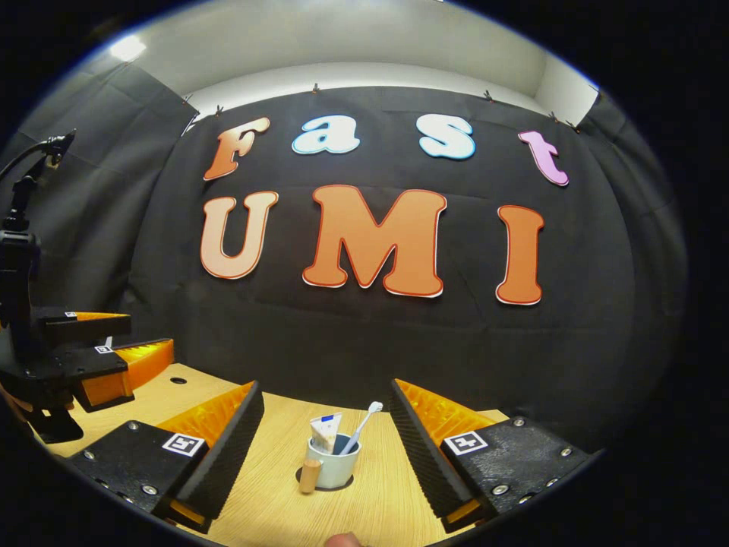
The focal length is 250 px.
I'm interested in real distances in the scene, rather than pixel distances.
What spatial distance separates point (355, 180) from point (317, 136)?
10.39 inches

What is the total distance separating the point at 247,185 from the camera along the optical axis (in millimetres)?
716

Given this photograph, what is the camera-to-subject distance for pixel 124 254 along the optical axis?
644 millimetres

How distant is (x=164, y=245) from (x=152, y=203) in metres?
0.244

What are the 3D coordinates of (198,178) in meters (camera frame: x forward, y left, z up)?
(0.782, 0.628, 0.444)

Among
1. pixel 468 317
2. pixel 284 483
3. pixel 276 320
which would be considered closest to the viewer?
pixel 284 483

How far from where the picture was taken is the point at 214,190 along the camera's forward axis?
0.752m

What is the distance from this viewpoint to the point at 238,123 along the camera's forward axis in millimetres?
800

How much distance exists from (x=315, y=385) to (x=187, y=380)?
0.406 metres

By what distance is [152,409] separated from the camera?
1.108 ft

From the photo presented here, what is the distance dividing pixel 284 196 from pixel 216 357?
59.7 cm

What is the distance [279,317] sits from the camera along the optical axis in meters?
0.637

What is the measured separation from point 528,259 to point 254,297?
0.744 metres

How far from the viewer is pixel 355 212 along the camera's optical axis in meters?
0.618

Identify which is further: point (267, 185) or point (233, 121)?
point (233, 121)

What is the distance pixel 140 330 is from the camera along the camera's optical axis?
25.72 inches

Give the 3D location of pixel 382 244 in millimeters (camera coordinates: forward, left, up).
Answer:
(597, -42, 78)

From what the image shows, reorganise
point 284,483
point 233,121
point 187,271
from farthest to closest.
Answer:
point 233,121 > point 187,271 > point 284,483

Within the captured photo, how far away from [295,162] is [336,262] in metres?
0.397

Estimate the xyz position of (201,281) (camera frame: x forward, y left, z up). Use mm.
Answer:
(703, 520, -19)

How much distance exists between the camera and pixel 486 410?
0.556 metres

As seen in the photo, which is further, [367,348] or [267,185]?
[267,185]

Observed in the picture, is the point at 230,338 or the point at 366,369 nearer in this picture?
the point at 366,369
